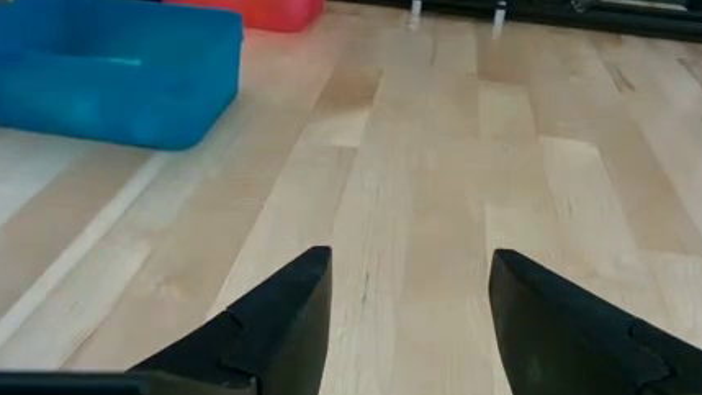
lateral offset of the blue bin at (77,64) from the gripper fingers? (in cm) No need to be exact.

Estimate: 20 centimeters to the left.

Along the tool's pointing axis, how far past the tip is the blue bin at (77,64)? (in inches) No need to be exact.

Looks like 10 inches.

